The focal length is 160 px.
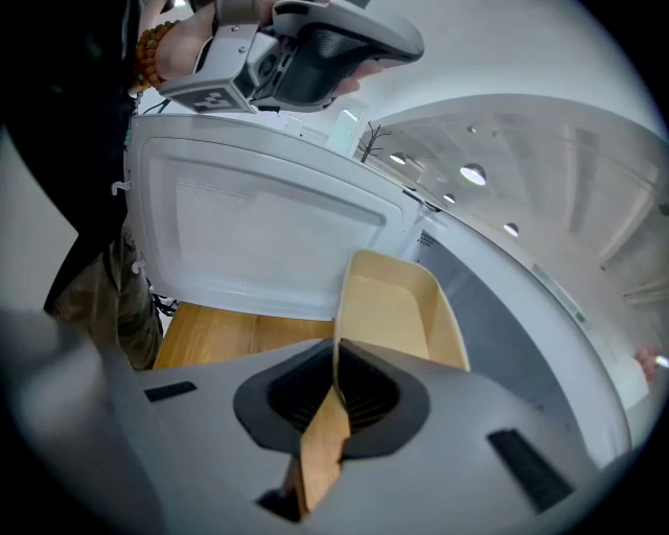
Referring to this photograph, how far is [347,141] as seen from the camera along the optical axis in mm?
2642

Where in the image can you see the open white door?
[261, 240]

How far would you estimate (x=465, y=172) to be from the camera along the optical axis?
214.5 cm

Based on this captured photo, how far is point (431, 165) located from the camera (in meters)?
4.318

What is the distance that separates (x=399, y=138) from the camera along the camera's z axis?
3886 millimetres

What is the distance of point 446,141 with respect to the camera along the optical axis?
121.30 inches

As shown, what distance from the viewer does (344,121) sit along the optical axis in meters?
2.679

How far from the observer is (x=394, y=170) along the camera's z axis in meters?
4.912

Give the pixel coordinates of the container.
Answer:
[396, 307]
